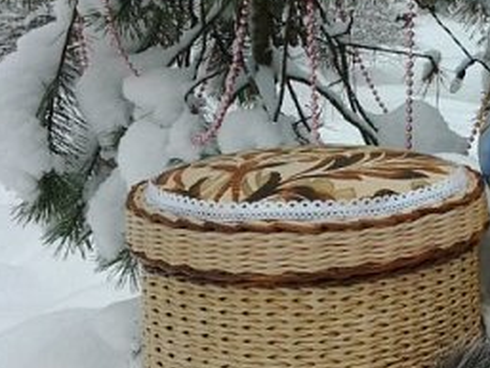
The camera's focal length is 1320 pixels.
Can u tell how long the woven basket lid at x=306, y=212 is
Roughly is fine.
21cm
